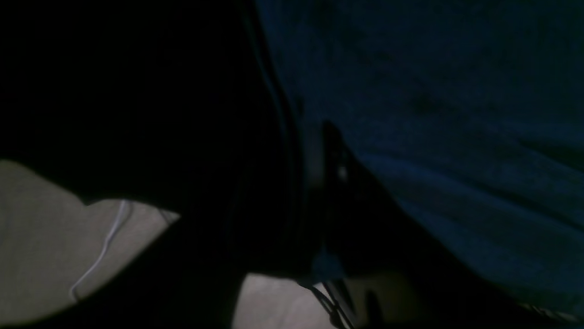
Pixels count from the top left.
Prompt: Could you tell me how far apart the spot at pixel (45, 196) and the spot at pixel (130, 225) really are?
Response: 22.1 centimeters

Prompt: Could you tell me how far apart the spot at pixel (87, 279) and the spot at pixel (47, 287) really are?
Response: 10.3 centimeters

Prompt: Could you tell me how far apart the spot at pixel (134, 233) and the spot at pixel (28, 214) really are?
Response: 26.4 centimeters

